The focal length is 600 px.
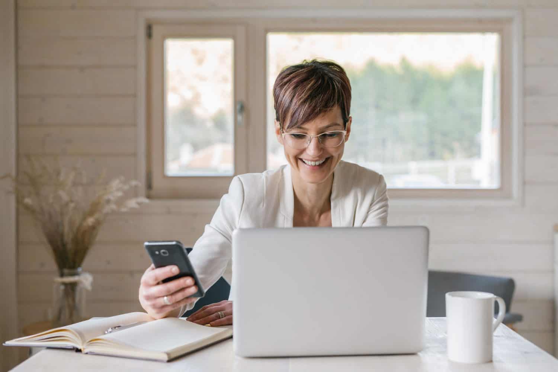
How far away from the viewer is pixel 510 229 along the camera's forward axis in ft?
9.91

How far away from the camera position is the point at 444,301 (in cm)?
265

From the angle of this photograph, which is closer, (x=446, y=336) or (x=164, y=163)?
(x=446, y=336)

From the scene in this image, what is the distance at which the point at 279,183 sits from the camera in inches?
67.4

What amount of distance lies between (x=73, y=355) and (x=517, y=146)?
255 centimetres

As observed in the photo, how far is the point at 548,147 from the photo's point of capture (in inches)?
119

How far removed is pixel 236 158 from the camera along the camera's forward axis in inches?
122

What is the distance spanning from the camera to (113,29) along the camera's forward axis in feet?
9.94

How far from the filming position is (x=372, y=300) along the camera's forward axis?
1.03m

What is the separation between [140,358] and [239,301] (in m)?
0.21

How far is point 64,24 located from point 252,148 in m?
1.14

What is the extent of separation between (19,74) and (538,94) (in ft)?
8.63

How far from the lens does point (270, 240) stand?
101 cm

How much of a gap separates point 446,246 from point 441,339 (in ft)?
6.27

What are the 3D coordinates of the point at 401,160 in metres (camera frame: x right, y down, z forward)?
(0.65, -0.13, 3.15)

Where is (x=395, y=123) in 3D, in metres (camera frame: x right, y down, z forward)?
(0.61, -0.33, 3.15)

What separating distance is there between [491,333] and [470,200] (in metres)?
2.12

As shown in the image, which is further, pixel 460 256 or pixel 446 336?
pixel 460 256

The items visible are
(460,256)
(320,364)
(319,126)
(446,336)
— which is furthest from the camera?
(460,256)

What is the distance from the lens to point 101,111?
305cm

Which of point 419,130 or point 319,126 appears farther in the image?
point 419,130

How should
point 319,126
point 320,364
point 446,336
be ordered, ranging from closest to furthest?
point 320,364, point 446,336, point 319,126

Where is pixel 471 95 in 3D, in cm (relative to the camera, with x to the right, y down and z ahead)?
(101, -48, 314)
